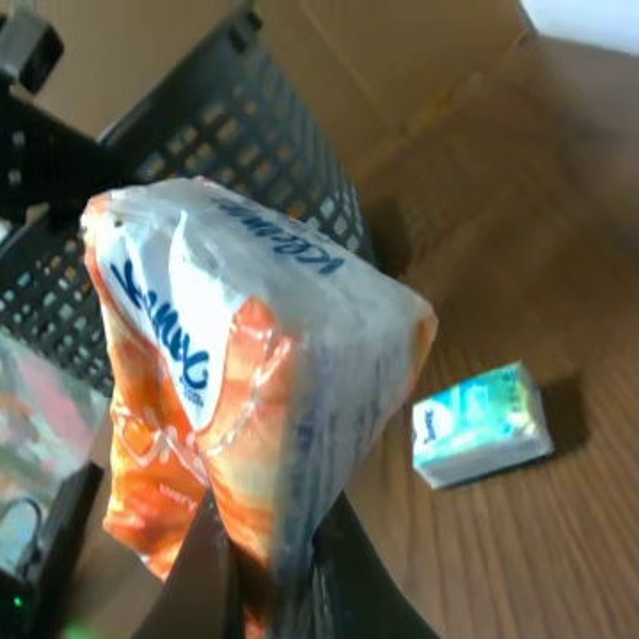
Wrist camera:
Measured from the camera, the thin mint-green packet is 317 millimetres away.
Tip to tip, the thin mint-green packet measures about 75 millimetres.
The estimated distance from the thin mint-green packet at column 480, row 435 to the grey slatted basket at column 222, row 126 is 318 millimetres.
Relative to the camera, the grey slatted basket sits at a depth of 483 millimetres.
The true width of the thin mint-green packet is 53 millimetres.
